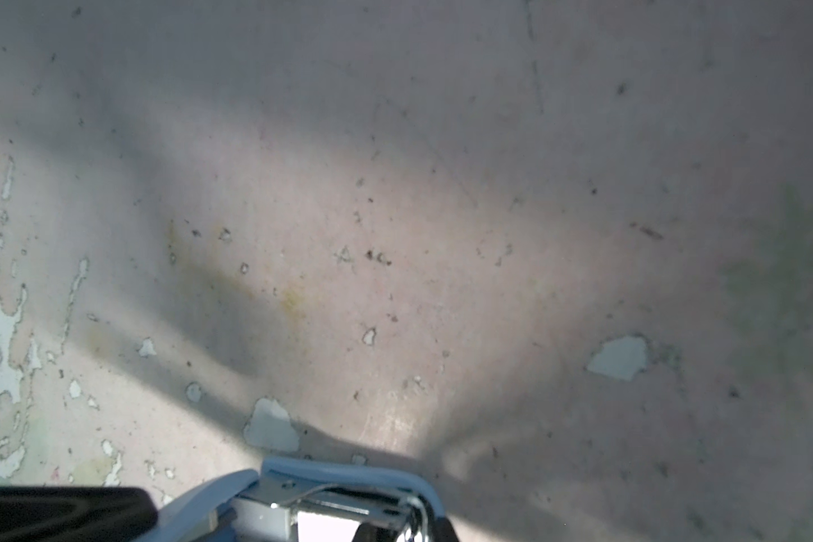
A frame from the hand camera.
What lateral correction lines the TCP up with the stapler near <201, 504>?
Left by 1.9 inches

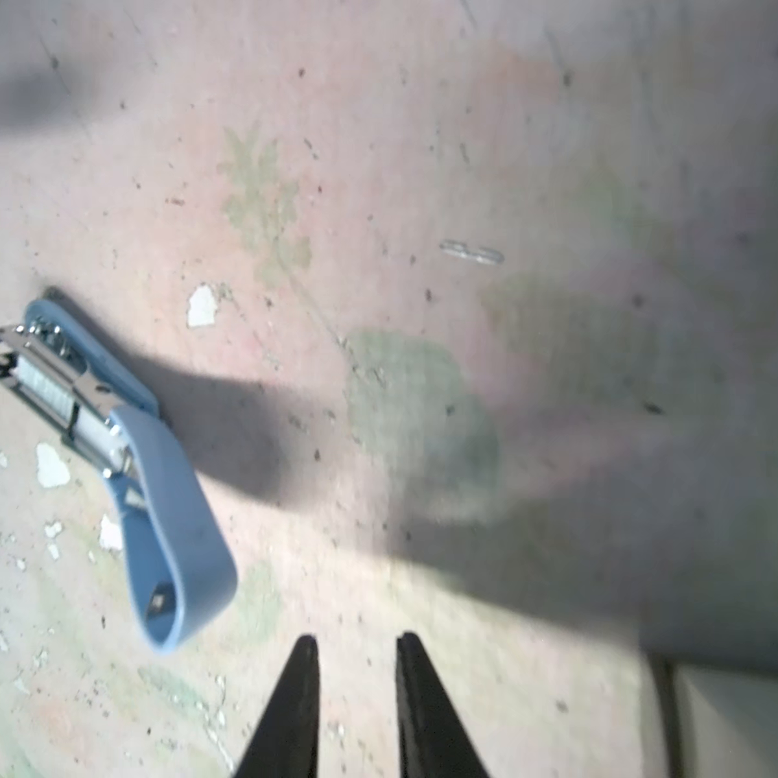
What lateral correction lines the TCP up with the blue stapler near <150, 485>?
Left by 1.8 inches

